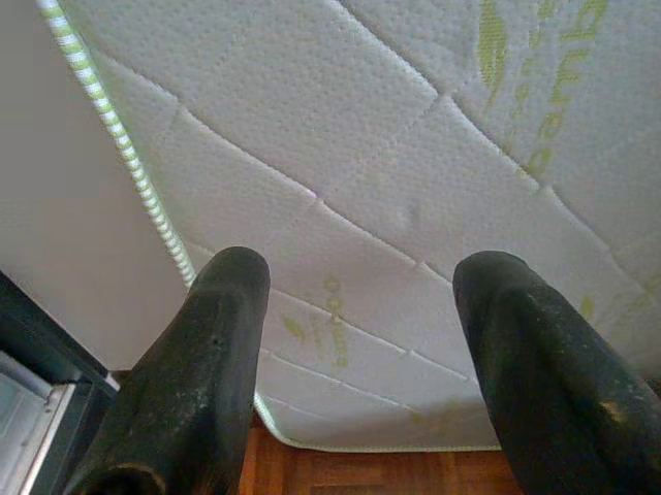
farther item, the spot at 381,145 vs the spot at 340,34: the spot at 381,145
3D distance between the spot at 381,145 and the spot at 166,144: 13 centimetres
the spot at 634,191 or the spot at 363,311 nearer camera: the spot at 634,191
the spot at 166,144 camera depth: 25 centimetres
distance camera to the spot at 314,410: 60 centimetres
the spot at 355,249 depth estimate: 33 centimetres
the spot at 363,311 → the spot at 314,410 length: 27 centimetres
